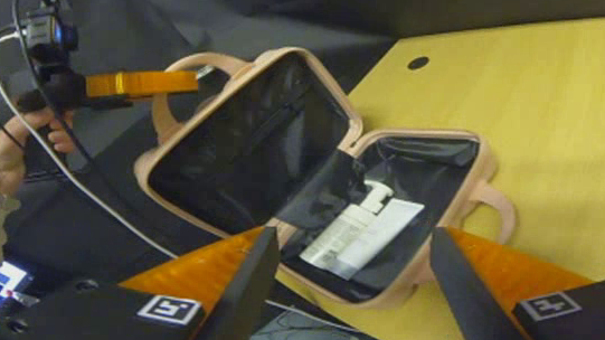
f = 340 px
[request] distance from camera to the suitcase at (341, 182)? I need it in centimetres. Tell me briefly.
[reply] About 49.3 centimetres from the camera.
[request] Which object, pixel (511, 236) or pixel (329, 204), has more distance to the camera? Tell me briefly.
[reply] Pixel (329, 204), by depth.
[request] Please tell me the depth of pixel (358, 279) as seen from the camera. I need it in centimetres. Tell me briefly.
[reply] 42.3 centimetres.
